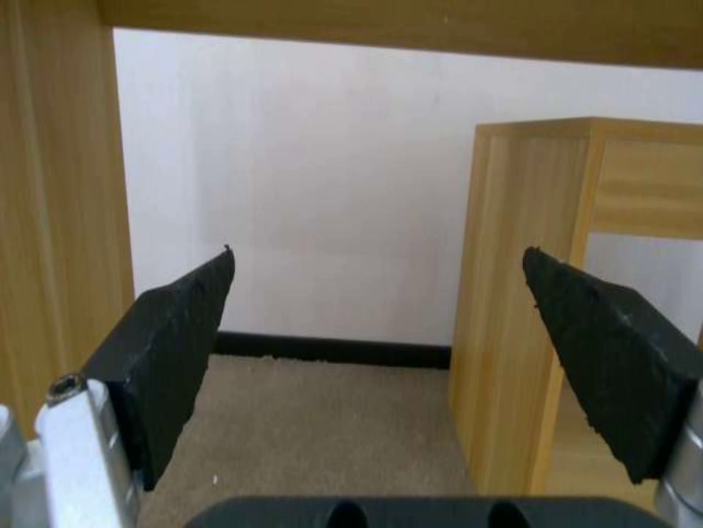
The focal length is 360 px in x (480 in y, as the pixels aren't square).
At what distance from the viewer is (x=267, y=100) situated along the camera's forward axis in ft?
2.701

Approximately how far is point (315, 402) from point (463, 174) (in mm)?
531

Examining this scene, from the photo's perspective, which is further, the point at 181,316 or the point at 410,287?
the point at 410,287

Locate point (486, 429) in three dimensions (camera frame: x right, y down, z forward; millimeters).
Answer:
(223, 207, 588)

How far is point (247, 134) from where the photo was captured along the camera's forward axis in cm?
84.0

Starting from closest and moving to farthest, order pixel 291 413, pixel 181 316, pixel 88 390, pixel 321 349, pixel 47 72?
pixel 88 390
pixel 181 316
pixel 47 72
pixel 291 413
pixel 321 349

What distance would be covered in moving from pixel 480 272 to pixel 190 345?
61.9 cm

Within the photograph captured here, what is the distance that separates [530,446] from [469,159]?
535 mm

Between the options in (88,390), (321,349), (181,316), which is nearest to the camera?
(88,390)

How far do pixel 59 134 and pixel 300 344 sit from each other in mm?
609

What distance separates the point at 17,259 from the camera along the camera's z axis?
1.337 feet

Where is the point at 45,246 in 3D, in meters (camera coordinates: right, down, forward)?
(-0.388, -0.017, 0.444)

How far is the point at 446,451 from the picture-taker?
2.311 ft

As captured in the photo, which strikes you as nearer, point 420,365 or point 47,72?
point 47,72

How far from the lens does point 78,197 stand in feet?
1.626

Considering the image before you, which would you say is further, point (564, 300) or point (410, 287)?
point (410, 287)

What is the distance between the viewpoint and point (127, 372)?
0.069m

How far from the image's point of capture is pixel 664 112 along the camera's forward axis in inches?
31.83

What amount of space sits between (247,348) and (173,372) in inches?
35.45

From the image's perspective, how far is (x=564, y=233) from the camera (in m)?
0.399

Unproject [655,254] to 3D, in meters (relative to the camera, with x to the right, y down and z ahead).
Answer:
(0.748, -0.017, 0.866)

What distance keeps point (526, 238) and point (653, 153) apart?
15.3 cm

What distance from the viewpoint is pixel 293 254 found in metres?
0.897
